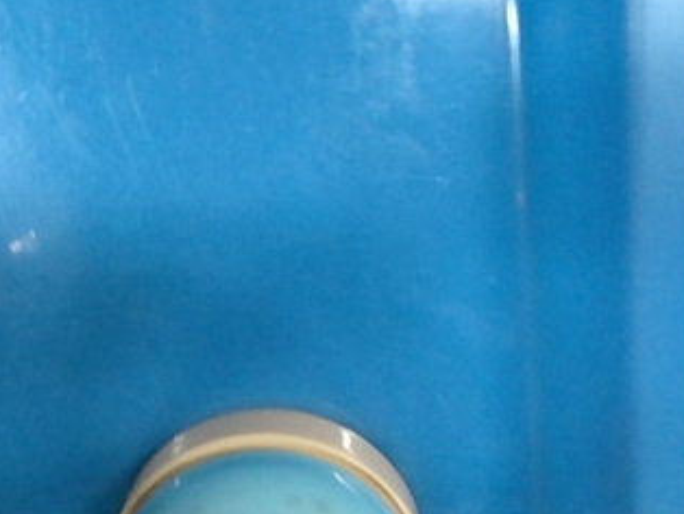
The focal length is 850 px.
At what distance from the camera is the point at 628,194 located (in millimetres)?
138

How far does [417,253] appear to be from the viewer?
165 mm

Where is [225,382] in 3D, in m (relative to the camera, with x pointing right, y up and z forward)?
(-0.023, -0.025, 0.167)

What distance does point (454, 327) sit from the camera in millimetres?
167

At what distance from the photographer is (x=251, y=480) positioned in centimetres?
14.5

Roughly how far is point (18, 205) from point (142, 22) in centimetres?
4.2

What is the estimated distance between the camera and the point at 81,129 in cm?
15.8

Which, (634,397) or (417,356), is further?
(417,356)

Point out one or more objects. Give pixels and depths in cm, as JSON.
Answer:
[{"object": "tray wall", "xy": [678, 312], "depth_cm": 14.0}]

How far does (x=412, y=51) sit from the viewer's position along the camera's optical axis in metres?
0.159

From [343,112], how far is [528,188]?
3.8cm

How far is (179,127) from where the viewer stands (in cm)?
15.9

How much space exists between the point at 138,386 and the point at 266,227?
0.135 feet

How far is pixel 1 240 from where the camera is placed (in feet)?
0.527

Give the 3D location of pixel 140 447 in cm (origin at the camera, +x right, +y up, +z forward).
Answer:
(-4.1, -3.9, 16.8)

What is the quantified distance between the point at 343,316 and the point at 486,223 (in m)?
0.033

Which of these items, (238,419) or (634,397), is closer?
(634,397)
